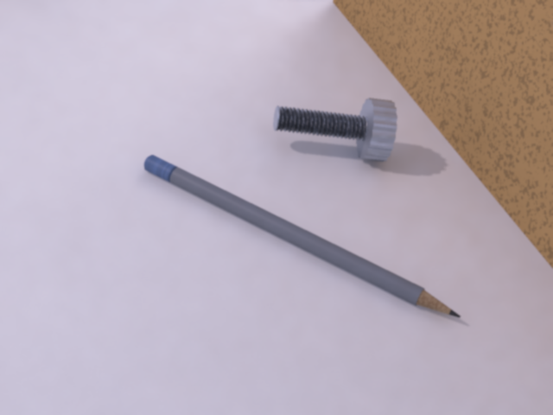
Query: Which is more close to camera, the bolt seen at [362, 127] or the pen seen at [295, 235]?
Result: the pen
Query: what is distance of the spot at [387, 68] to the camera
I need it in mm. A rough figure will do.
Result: 499 mm
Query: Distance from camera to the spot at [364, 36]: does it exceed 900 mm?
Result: no
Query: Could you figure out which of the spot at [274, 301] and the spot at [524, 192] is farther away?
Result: the spot at [524, 192]
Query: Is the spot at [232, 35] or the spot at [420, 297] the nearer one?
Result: the spot at [420, 297]
